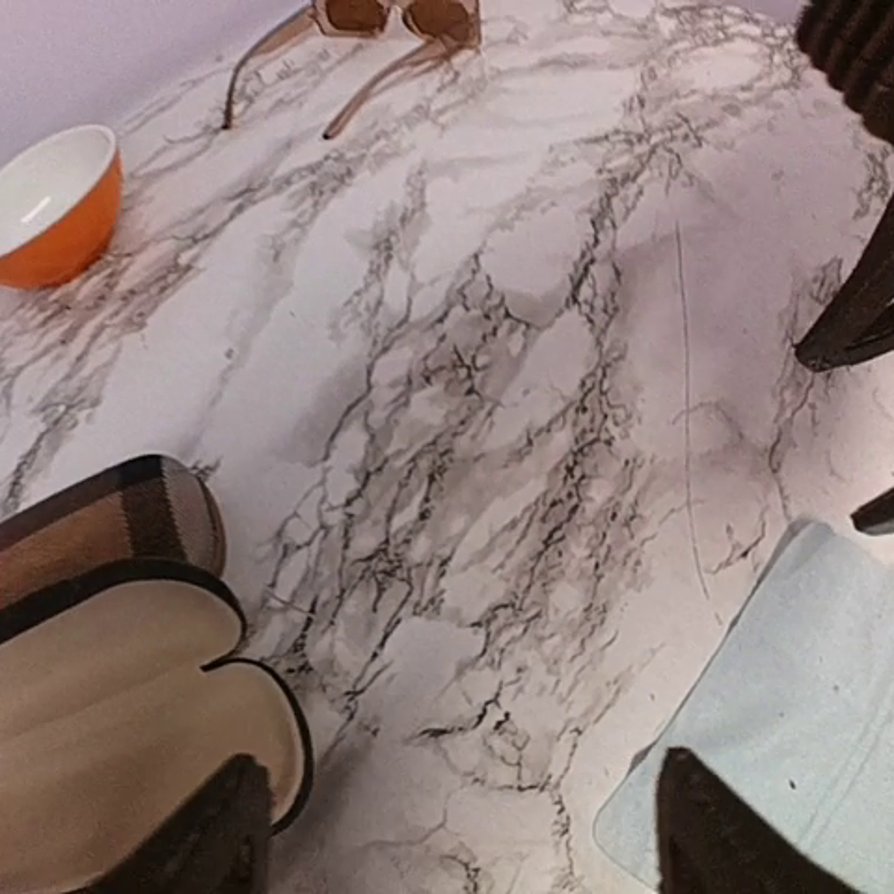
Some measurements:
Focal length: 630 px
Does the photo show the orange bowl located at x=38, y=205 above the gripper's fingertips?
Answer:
Yes.
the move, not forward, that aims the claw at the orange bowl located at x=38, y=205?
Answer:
26.3 centimeters to the left and 10.2 centimeters up.
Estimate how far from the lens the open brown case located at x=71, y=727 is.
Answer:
Around 18.2 centimeters.
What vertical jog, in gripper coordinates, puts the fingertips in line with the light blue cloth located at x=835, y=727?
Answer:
6.6 centimeters down.
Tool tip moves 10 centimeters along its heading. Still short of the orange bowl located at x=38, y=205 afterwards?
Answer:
Yes.
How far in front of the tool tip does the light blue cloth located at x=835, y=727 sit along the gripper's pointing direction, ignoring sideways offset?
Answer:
Around 5.7 centimeters.
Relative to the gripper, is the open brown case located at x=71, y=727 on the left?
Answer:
Yes.
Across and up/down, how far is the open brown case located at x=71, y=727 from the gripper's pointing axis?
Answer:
13.8 centimeters to the left and 7.5 centimeters down.
